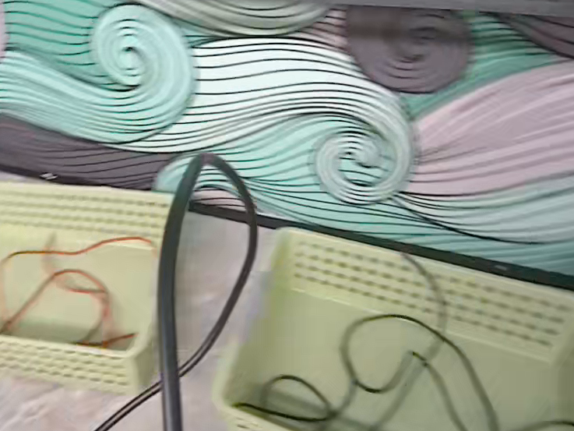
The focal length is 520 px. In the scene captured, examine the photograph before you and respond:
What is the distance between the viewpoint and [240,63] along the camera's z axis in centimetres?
61.0

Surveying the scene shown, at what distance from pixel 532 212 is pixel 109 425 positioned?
506 millimetres

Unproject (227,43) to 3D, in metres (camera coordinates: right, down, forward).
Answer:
(-0.070, -0.184, 0.597)

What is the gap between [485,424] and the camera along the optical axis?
52.9cm

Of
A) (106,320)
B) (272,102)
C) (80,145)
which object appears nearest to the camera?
(106,320)

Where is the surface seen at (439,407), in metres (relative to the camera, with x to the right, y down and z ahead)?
(0.134, 0.167, 0.536)

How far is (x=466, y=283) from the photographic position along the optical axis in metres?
0.556

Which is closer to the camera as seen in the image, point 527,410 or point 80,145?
point 527,410

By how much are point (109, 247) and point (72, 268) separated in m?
0.054

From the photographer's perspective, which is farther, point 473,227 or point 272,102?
point 473,227

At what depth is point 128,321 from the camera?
0.573m

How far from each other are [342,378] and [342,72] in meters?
0.300

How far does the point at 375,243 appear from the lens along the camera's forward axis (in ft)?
2.385

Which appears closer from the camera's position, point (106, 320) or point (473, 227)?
point (106, 320)

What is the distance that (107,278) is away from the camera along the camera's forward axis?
61.4 centimetres

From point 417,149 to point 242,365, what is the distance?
0.308 m

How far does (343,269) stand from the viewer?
58.6cm

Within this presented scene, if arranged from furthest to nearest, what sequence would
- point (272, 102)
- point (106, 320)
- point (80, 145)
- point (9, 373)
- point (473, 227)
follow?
point (80, 145) > point (473, 227) > point (272, 102) > point (106, 320) > point (9, 373)

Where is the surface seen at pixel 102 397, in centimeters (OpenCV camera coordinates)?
(-18.9, 17.5, 51.2)

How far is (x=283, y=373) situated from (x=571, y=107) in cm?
36.7

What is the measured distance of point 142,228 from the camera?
63.5cm

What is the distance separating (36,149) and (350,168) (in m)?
0.469

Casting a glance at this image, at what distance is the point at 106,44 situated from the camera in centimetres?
62.5
